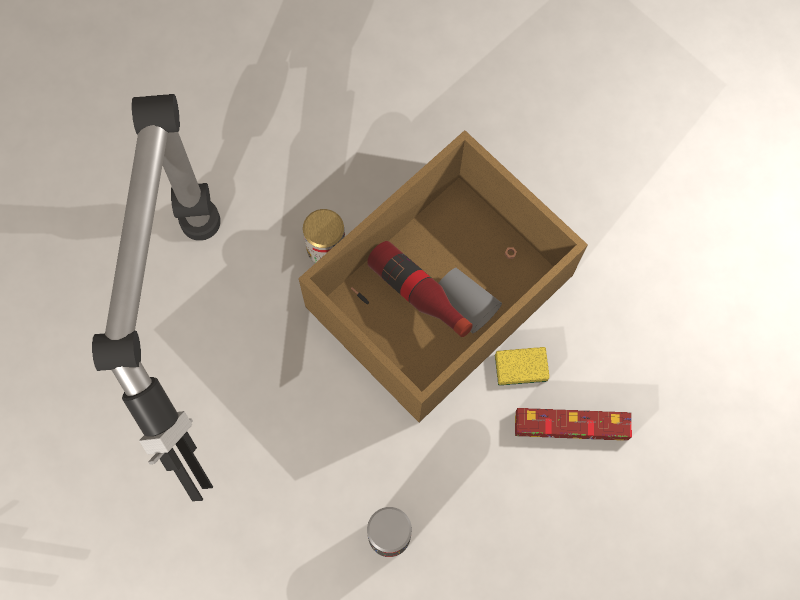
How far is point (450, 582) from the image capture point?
1.933 metres

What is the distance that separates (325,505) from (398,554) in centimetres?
15.4

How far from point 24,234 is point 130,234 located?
1.658 ft

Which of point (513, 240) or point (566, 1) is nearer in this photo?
point (513, 240)

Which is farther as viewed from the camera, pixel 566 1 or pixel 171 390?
pixel 566 1

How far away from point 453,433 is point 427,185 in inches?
17.61

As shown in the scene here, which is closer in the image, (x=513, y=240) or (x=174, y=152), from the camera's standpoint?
(x=174, y=152)

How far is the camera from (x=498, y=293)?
82.04 inches

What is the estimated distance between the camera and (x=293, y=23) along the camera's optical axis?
2.249 m

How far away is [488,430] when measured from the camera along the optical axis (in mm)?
2011

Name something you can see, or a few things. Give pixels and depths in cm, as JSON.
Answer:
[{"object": "cup", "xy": [469, 298], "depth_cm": 200.5}, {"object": "box", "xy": [573, 424], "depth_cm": 198.0}]

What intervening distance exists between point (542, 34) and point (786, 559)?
109.3 centimetres

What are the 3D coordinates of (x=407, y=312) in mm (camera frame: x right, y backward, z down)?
(14, -2071, 23)

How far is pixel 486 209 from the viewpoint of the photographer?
2132 millimetres

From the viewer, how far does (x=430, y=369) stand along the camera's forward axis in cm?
204.0

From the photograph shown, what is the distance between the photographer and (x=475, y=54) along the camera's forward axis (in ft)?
7.324

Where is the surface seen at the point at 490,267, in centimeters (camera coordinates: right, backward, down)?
(16.9, -209.8, -6.1)

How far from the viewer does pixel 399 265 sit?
201.9cm
